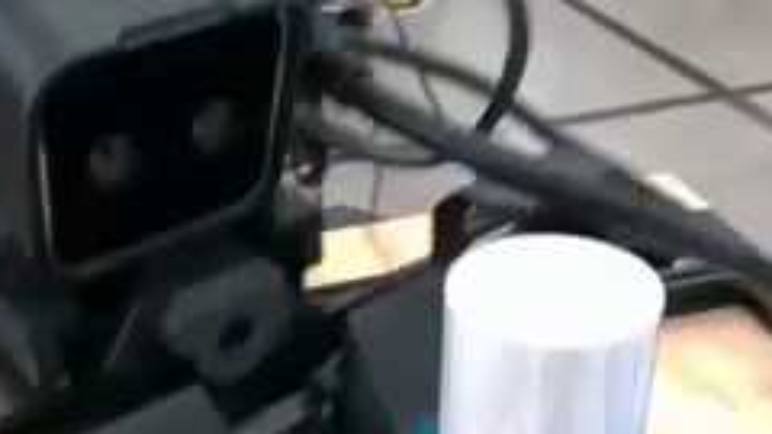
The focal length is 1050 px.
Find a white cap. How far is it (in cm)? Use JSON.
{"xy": [554, 303], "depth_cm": 10.7}
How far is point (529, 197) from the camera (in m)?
0.187
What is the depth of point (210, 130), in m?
0.162
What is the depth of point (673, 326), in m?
0.588
